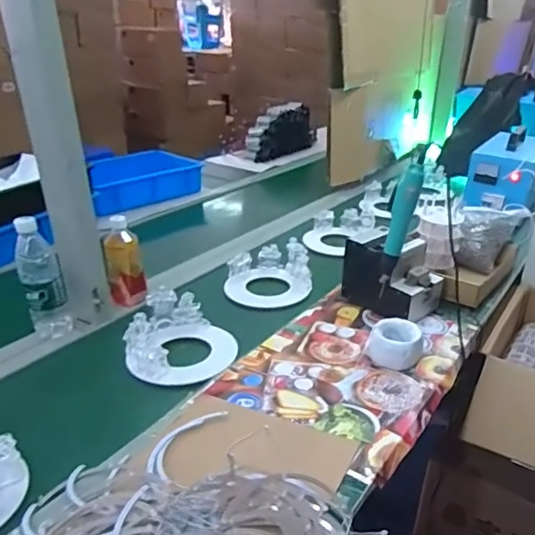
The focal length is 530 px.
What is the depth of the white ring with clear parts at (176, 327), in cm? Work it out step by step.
Edge pixels: (124, 346), (238, 346)
Real span ≈ 21.2 cm
Span in the image = 238 − 124 = 114 px
Depth = focal length × real span ÷ span in the image = 530 × 21.2 ÷ 114 = 98.6 cm
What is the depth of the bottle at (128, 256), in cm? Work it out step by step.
Edge pixels: (113, 215), (132, 306)
Real span ≈ 19.3 cm
Span in the image = √((132 − 113)² + (306 − 215)²) = 93 px
Depth = focal length × real span ÷ span in the image = 530 × 19.3 ÷ 93 = 110.0 cm
